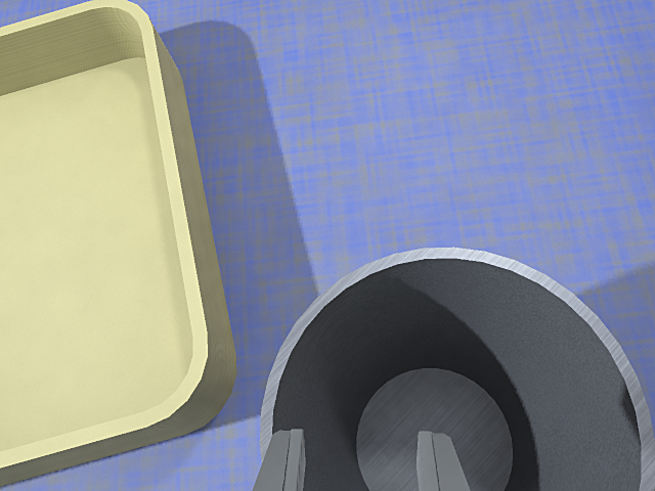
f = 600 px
Which one's nearer to the gripper jaws — point (463, 275) or the cup @ (459, 378)? Format: JSON
Answer:
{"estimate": "point (463, 275)"}
Is point (142, 208) positioned to the left or right of the gripper in this frame? Format: JSON
Answer:
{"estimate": "left"}
How far to the left or right of where the gripper is pointing is point (94, 124) (m)? Format: JSON Use signs: + is right.
Answer:
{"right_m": -0.130}
